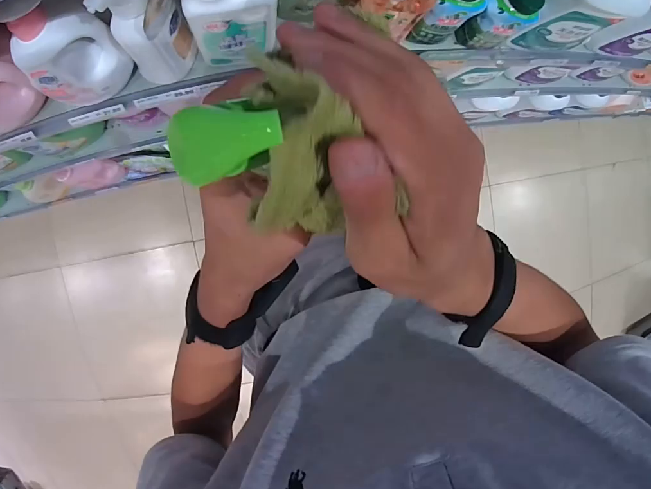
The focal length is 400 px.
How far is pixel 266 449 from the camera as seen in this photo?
25.2 centimetres

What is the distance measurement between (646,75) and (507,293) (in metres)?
1.260

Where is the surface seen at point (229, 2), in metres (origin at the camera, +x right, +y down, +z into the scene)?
(-0.089, -0.217, 0.302)

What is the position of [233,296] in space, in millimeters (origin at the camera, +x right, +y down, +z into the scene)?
(-61, 35, 254)

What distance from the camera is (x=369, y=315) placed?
0.357m

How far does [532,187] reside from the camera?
163.3 centimetres

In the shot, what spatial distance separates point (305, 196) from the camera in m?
0.141

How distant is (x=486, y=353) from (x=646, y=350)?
153mm

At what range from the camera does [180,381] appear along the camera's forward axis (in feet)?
1.085

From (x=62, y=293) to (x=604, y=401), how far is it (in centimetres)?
175.7

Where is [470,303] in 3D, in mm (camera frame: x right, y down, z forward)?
(82, 35, 214)

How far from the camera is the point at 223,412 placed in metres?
0.346

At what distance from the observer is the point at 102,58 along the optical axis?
0.372 metres

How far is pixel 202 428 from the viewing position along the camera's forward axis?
34.4 centimetres

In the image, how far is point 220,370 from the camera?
0.314 meters
